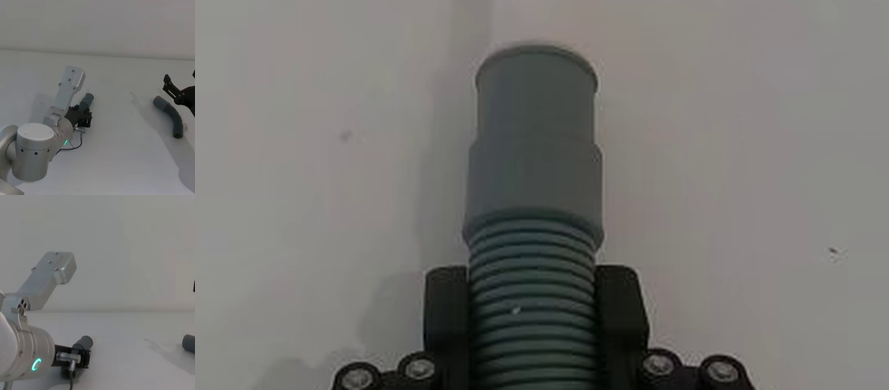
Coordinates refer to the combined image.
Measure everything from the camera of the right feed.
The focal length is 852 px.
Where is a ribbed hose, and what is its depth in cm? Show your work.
Pixel: (536, 377)
Edges: (471, 262), (595, 256)
Apparent size = √((595 - 471)² + (262 - 256)²) = 124 px
Physical size ≈ 2.3 cm
Depth = focal length × physical size / apparent size = 852 × 2.3 / 124 = 15.8 cm
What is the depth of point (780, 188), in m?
0.17
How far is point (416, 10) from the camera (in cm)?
17.6
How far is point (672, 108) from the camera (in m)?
0.17
